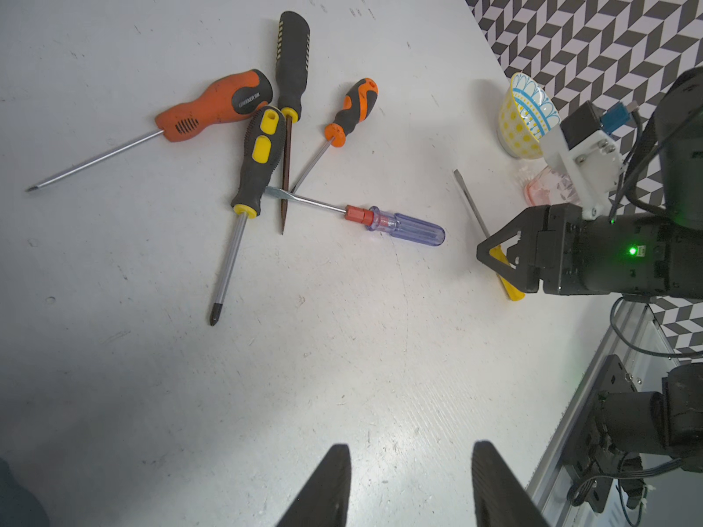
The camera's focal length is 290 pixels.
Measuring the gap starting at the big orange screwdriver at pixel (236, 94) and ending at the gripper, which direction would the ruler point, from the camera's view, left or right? Right
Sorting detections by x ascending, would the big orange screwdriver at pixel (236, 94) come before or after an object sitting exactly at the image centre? Before
